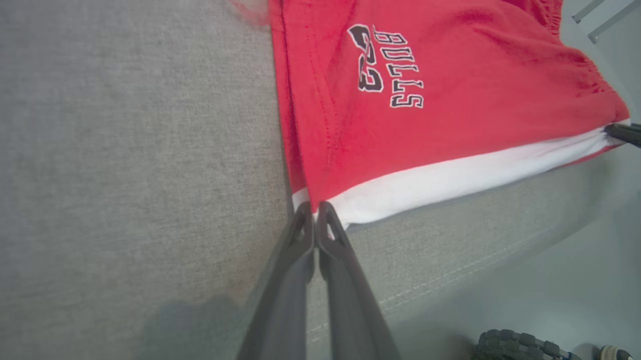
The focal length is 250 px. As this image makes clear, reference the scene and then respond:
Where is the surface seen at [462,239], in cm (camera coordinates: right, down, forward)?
(9.1, 4.0, 15.6)

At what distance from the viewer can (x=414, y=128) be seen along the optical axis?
14.6cm

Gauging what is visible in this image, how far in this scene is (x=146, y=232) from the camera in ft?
0.296

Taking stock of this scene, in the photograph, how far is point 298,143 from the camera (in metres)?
0.117

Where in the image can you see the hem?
(315,207)

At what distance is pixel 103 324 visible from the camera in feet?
0.266

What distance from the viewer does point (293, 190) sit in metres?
0.114

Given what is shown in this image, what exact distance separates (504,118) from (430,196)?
0.093 m

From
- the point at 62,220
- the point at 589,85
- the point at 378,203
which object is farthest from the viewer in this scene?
the point at 589,85

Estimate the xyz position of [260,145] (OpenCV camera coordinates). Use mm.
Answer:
(-27, -14, 113)

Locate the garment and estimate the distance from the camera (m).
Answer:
[450,75], 0.168 m

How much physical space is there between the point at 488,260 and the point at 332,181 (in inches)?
5.04

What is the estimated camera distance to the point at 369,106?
135mm

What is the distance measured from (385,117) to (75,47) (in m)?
0.145

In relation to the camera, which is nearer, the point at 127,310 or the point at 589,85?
the point at 127,310

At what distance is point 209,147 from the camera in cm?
10.5

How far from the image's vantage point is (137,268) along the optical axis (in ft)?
0.287

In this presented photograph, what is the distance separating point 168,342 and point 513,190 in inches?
8.99

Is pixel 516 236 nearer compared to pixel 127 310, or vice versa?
pixel 127 310
